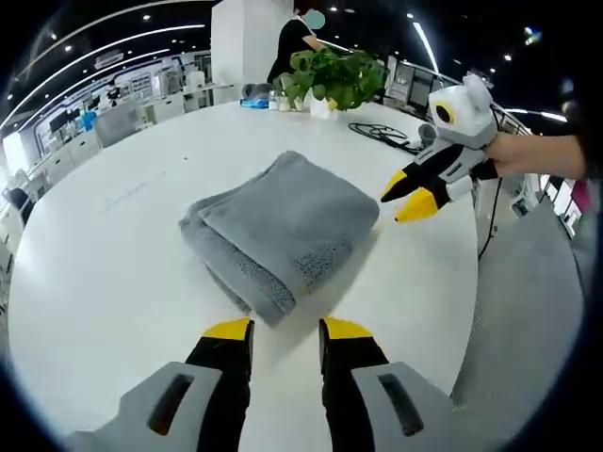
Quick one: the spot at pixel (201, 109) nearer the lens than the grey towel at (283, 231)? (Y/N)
N.
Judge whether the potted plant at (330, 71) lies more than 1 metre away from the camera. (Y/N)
N.
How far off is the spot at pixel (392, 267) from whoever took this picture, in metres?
0.214 metres.
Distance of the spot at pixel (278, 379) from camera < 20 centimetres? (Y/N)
Y.
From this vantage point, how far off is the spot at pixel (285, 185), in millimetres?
235 millimetres.
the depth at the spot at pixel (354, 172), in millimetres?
366 millimetres.
